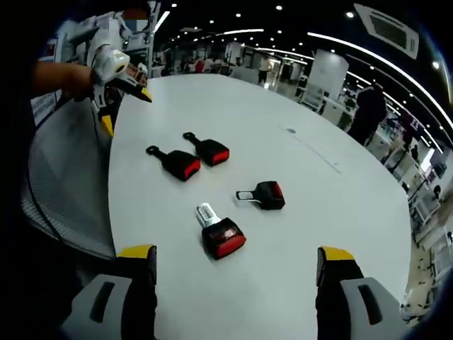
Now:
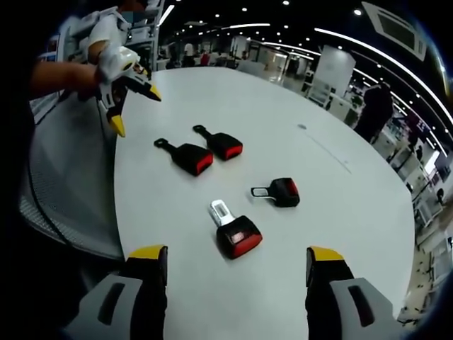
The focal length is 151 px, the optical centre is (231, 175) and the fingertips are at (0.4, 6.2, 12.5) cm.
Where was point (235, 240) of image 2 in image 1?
[219, 241]
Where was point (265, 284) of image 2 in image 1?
[250, 284]
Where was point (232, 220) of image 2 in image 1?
[216, 222]
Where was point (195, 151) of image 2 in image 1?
[183, 157]
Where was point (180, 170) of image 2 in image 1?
[170, 175]
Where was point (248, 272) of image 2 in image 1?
[234, 272]
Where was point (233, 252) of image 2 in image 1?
[217, 253]
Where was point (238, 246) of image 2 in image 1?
[222, 246]
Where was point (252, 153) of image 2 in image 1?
[239, 158]
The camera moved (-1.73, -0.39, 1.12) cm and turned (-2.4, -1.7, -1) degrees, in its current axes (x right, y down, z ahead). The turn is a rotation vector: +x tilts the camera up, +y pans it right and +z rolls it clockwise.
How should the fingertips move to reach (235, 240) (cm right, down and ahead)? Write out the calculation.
Same point in image 1: (219, 241)
Lens distortion: too large to triangulate
Depth by eye ≈ 17.5 cm
Right of the camera ≈ 0.6 cm
Down from the camera ≈ 8.1 cm
Offset = (right, down, depth) − fingertips = (0.6, 8.1, 17.5) − (0.4, 6.2, 12.5) = (0.2, 1.9, 5.0) cm
Would the fingertips close on that exact spot? no
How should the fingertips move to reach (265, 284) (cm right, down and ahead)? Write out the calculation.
Same point in image 1: (250, 284)
Lens distortion: too large to triangulate
Depth by eye ≈ 15.9 cm
Right of the camera ≈ 4.5 cm
Down from the camera ≈ 14.6 cm
Offset = (right, down, depth) − fingertips = (4.5, 14.6, 15.9) − (0.4, 6.2, 12.5) = (4.1, 8.4, 3.4) cm
Would the fingertips close on that exact spot? no
